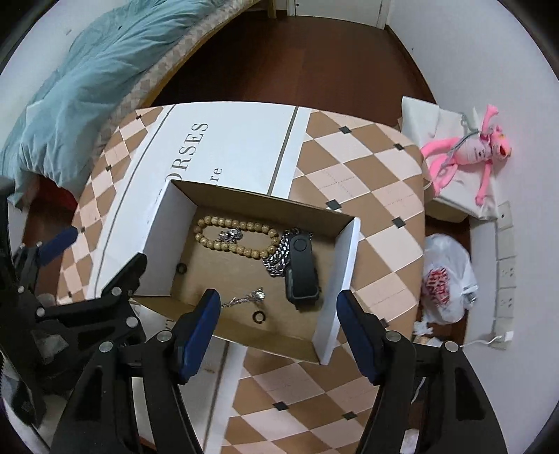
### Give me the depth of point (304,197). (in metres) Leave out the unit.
0.248

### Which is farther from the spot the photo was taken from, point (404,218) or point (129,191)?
point (129,191)

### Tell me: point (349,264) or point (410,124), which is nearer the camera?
point (349,264)

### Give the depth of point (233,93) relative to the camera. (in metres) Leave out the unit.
0.896

